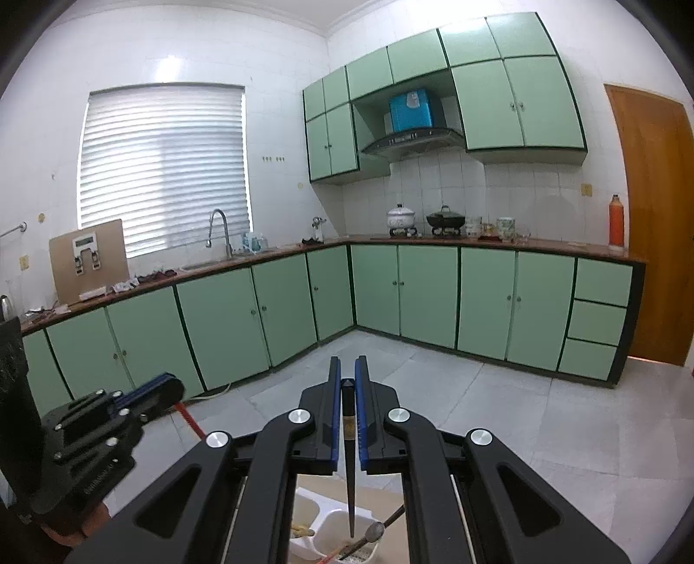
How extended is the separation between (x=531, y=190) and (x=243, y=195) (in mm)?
2277

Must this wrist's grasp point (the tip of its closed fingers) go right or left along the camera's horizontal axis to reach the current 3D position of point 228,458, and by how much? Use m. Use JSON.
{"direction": "left", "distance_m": 0.035}

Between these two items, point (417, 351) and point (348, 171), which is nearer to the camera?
point (417, 351)

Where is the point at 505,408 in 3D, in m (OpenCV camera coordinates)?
(0.834, 0.598, 1.127)

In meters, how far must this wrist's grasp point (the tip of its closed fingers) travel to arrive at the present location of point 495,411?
1.38

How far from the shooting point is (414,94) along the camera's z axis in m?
1.58

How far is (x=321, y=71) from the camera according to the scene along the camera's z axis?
2256mm

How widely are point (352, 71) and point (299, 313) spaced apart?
211.1cm

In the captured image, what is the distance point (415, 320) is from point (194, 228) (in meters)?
1.82

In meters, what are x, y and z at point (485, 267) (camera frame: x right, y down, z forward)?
(0.824, -0.168, 1.433)

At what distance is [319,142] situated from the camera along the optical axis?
2219 mm

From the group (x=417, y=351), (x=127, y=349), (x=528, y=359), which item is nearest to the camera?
(x=127, y=349)

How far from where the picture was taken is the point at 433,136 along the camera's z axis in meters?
1.48

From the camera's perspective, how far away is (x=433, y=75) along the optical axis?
130.6 cm

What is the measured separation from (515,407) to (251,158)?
8.625ft

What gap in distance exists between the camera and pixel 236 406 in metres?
1.39

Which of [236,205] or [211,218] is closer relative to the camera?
[211,218]

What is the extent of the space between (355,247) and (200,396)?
1606 mm

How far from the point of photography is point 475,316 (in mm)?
1562

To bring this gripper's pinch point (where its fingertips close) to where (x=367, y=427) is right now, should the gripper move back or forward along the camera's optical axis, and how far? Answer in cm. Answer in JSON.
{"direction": "back", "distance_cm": 5.1}

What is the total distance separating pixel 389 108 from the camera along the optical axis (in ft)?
6.47

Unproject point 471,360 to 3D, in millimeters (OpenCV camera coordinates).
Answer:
(856, 447, 1650)

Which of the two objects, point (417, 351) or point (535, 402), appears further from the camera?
point (417, 351)

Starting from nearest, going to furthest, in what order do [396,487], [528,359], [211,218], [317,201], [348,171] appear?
[396,487] → [528,359] → [211,218] → [348,171] → [317,201]

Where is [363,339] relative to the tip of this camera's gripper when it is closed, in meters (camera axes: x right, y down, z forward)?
(0.137, 0.329, 2.073)

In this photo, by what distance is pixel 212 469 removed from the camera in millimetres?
52

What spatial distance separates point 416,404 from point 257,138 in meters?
2.39
